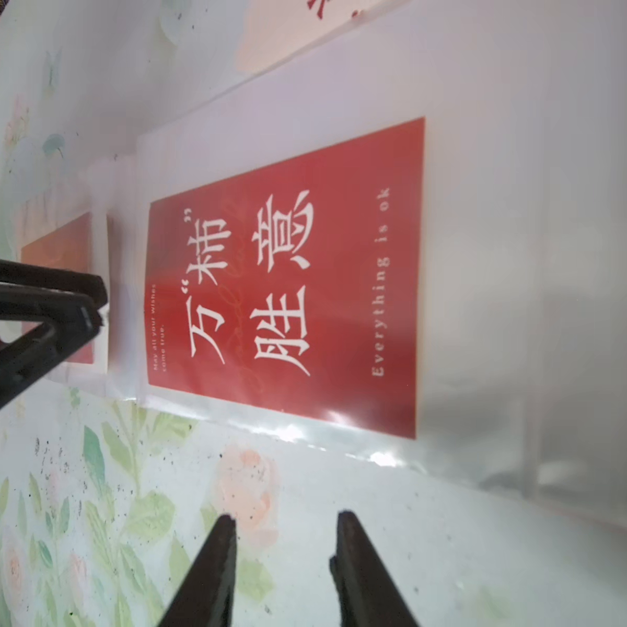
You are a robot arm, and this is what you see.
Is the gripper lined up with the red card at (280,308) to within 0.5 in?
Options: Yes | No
No
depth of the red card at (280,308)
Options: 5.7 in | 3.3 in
5.7 in
